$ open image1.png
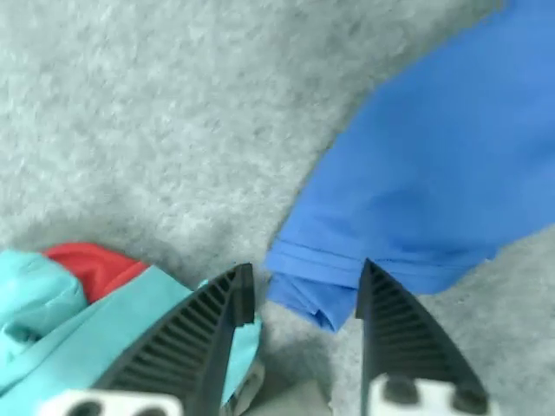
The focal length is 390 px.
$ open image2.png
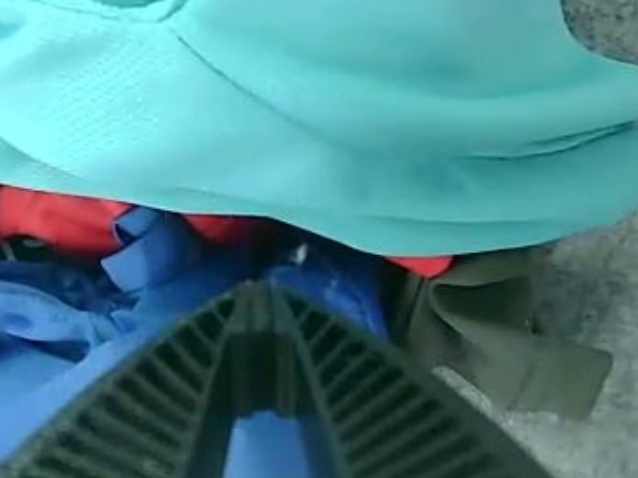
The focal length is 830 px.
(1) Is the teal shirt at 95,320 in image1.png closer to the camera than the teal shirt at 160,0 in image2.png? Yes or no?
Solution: No
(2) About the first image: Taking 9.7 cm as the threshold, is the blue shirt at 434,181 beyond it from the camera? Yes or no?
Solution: Yes
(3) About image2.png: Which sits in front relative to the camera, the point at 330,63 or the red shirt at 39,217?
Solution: point at 330,63
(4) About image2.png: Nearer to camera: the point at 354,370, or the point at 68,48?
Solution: point at 354,370
